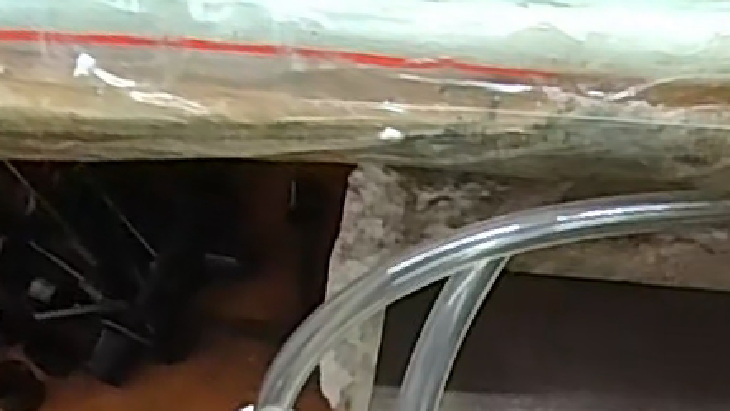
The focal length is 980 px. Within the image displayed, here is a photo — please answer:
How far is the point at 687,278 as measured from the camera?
10.95 inches

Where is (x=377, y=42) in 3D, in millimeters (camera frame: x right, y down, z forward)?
(3, -35, 211)

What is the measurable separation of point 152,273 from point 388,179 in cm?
9.8

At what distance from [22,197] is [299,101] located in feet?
0.704

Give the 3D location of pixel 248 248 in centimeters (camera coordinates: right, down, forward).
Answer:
(-4.2, 1.5, 36.2)

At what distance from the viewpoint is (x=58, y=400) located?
1.140 feet

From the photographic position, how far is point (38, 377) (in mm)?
346

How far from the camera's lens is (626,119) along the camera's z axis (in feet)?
0.643

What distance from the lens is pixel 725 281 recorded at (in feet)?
0.904

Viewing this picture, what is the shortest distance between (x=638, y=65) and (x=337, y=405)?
0.318ft

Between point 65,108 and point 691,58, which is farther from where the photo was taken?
point 65,108

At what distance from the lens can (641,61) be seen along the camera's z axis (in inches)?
7.60

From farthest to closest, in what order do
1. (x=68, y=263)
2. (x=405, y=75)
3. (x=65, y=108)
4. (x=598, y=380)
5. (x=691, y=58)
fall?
(x=68, y=263), (x=598, y=380), (x=65, y=108), (x=405, y=75), (x=691, y=58)

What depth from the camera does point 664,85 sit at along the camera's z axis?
7.64 inches

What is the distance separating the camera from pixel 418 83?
210 mm

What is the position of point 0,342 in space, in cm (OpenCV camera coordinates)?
(-12.5, 4.7, 35.6)

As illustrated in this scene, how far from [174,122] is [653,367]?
14.1cm

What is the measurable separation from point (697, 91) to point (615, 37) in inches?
0.80

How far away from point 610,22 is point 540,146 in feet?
0.097

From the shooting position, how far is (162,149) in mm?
231

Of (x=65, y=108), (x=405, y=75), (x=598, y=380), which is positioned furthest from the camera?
(x=598, y=380)

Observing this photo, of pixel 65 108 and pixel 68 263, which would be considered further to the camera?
pixel 68 263

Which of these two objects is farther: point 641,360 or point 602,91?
point 641,360
